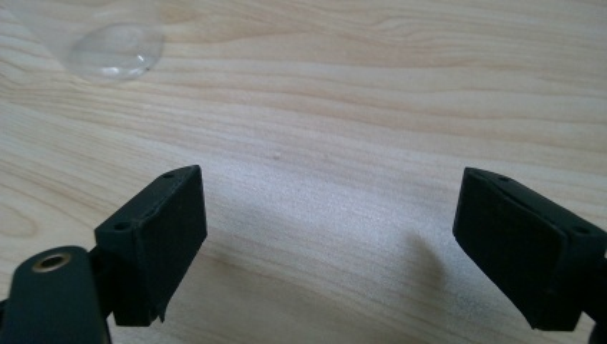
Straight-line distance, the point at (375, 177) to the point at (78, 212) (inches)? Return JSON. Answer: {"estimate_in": 4.4}
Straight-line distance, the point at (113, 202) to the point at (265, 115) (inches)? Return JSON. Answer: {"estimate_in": 2.7}
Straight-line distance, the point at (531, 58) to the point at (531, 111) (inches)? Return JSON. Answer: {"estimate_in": 1.5}
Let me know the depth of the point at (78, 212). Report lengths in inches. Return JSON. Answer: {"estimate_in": 4.5}
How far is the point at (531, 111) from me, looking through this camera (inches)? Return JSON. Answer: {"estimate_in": 5.5}
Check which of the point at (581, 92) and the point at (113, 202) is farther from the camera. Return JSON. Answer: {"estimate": "point at (581, 92)"}
